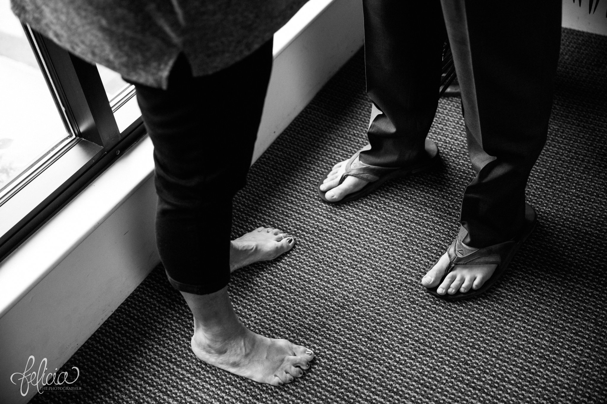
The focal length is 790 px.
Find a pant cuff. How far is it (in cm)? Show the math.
Position in the image: (199, 287)
Endpoints: (170, 283), (225, 286)
Size in pixels = √((225 − 170)² + (286 − 283)²) = 55 px
Physical size ≈ 10.1 cm
Depth = focal length × physical size ÷ size in pixels = 790 × 10.1 ÷ 55 = 145.1 cm
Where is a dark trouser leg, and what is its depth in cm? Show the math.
Position in the image: (203, 163)
Endpoints: (184, 290), (215, 74)
Size in pixels = √((215 − 184)² + (290 − 74)²) = 218 px
Physical size ≈ 35.4 cm
Depth = focal length × physical size ÷ size in pixels = 790 × 35.4 ÷ 218 = 128.3 cm
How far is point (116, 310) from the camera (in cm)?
186.1
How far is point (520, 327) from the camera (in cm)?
176.3
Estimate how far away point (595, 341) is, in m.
1.726
